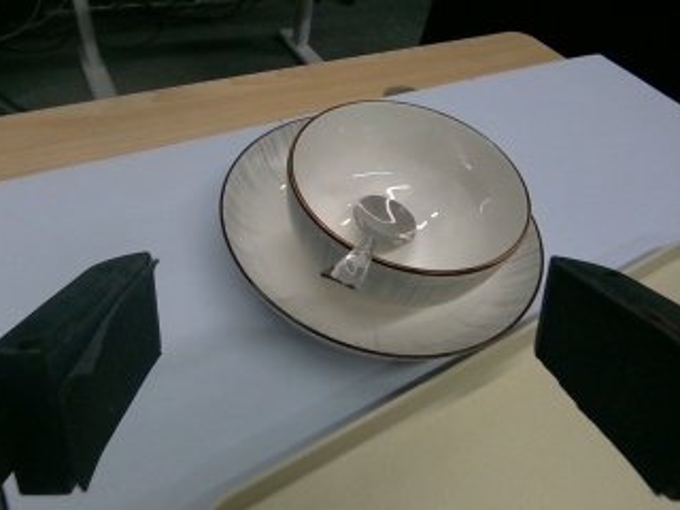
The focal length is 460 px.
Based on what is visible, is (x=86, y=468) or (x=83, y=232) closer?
(x=86, y=468)

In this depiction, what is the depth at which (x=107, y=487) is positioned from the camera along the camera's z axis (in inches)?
6.98

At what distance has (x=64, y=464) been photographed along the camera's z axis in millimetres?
61

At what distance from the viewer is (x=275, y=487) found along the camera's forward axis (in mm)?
185

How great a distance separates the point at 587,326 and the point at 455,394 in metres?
0.151

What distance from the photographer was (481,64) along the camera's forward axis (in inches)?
19.92

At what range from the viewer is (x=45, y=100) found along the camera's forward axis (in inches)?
51.09

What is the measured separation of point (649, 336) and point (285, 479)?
154mm

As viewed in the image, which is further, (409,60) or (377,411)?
(409,60)

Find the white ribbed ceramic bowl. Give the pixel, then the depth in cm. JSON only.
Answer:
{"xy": [409, 198], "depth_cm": 26.4}

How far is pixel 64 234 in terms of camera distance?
0.247 meters

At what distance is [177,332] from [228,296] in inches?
1.30

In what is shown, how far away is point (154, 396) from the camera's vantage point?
203mm

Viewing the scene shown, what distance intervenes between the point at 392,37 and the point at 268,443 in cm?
195.5

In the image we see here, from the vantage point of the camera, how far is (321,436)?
208mm

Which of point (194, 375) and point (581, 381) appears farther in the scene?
point (194, 375)

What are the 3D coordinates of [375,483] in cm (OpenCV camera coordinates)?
(1.4, 9.7, 19.7)

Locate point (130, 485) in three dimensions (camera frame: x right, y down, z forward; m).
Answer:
(-0.085, 0.093, 0.179)

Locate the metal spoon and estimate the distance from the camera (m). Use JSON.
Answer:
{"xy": [372, 234], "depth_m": 0.251}
